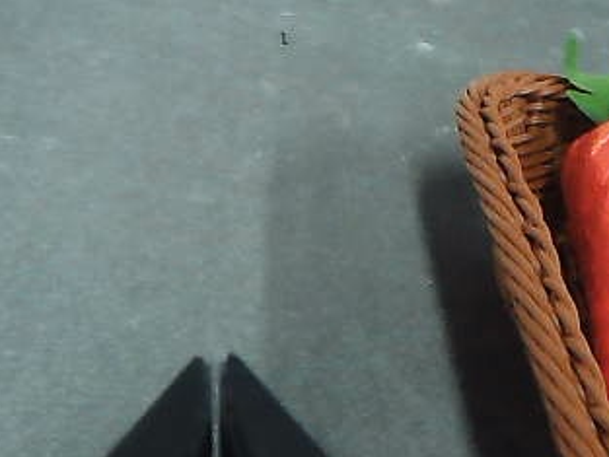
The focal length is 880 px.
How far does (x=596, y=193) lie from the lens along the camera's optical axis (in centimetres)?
29.2

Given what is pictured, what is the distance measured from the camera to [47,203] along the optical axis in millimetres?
335

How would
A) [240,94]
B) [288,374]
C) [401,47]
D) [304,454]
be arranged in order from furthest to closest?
[401,47], [240,94], [288,374], [304,454]

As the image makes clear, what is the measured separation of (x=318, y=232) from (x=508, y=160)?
3.61 inches

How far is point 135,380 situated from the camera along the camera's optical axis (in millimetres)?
275

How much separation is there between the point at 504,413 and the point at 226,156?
15.9 cm

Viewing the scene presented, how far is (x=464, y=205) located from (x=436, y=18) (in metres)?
0.19

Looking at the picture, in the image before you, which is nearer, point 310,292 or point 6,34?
point 310,292

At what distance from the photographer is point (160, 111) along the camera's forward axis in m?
0.40

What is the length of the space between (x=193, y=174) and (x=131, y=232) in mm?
47

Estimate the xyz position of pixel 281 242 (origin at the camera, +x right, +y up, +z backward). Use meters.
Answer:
(-0.009, -0.005, -0.340)

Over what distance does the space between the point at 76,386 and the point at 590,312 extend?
15.6 cm

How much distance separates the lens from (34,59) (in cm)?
41.9

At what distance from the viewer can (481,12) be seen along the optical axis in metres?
0.55

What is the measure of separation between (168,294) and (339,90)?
0.17 m

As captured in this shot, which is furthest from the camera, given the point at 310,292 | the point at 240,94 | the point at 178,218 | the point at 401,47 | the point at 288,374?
the point at 401,47

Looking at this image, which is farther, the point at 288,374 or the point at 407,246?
the point at 407,246

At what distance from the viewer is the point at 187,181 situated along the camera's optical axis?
1.186ft

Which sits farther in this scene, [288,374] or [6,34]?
[6,34]

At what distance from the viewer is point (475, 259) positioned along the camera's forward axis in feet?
1.15

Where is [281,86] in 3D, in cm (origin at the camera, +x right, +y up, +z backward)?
(-1.1, 7.1, -43.6)

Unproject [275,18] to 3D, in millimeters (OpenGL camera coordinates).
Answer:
(-16, 120, -498)

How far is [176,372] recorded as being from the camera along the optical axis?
281mm
